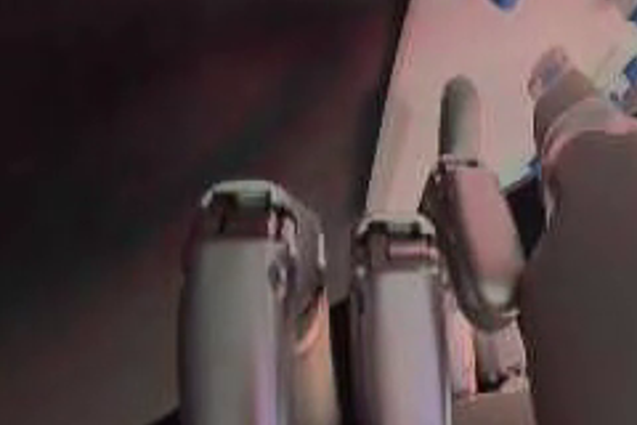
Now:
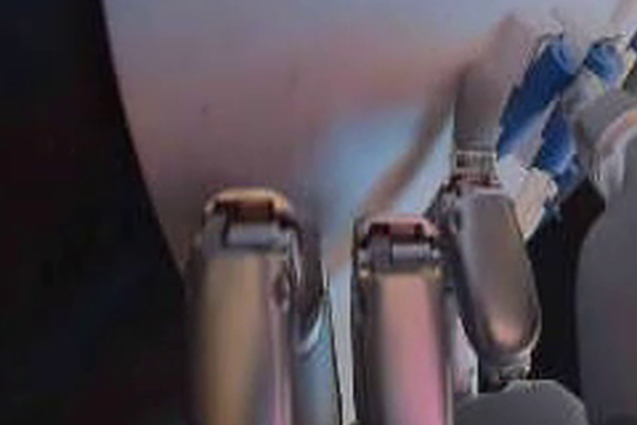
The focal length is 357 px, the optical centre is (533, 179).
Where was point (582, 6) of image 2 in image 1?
out of view
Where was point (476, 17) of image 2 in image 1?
out of view
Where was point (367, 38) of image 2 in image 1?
out of view
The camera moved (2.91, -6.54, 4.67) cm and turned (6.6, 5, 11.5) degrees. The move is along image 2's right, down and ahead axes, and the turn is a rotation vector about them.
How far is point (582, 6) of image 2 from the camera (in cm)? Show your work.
Same point in image 1: out of view, so can't triangulate
Depth ≈ 16.7 cm
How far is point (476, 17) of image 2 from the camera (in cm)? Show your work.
Same point in image 1: out of view, so can't triangulate
Depth ≈ 10.6 cm
